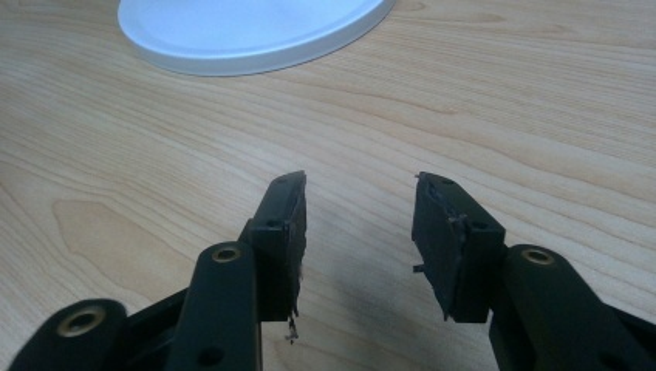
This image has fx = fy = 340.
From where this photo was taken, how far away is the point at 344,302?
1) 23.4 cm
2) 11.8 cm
2
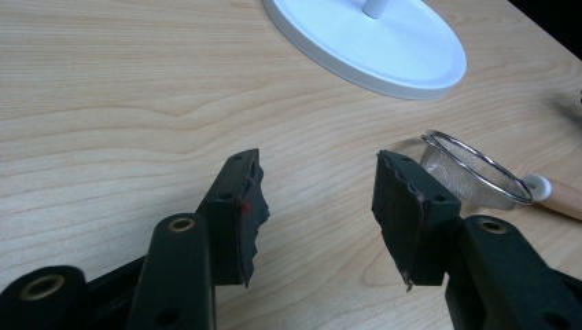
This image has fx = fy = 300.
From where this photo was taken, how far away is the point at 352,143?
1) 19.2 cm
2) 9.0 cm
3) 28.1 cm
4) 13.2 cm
1
